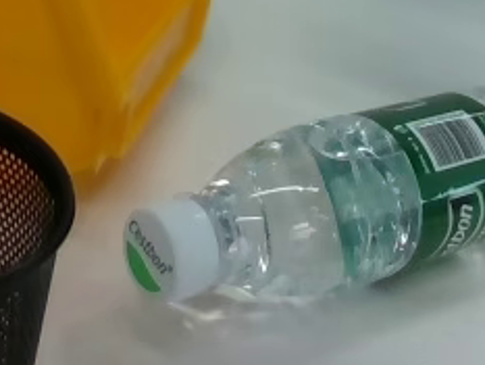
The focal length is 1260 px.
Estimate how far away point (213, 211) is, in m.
0.40
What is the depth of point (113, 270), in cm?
43.5
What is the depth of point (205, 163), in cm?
50.8
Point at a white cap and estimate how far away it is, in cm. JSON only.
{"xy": [171, 249], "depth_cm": 38.9}
